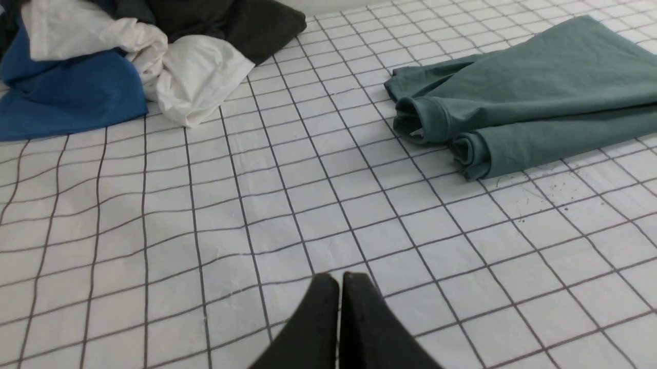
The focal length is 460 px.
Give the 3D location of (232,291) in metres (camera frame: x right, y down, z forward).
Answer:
(-0.082, 0.083, 0.382)

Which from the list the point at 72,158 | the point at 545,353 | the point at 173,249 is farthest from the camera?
the point at 72,158

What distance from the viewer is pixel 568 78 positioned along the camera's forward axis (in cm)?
53.8

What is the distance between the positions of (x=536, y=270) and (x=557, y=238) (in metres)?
0.04

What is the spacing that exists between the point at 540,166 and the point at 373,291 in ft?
1.42

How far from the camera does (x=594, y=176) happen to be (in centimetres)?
46.5

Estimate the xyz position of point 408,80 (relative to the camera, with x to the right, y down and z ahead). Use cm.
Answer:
(9.5, -13.6, 57.1)

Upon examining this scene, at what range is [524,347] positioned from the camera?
1.109 feet

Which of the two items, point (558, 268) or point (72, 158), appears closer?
point (558, 268)

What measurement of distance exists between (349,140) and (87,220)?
0.28 metres

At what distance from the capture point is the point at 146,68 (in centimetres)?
56.7

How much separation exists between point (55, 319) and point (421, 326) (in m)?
0.29

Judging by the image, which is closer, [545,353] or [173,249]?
[545,353]

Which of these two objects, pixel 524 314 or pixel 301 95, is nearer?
pixel 524 314

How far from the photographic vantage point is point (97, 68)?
55.3 centimetres

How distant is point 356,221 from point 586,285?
19.5 cm

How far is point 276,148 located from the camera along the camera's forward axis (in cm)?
51.0

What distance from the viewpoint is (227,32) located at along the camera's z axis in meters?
0.63

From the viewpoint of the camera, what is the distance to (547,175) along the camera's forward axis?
18.50 inches

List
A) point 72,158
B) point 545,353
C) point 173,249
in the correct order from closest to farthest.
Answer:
point 545,353, point 173,249, point 72,158

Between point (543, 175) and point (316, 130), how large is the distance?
244 mm

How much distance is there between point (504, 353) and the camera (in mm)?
335

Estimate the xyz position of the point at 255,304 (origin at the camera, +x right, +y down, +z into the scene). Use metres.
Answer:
(-0.060, 0.092, 0.371)
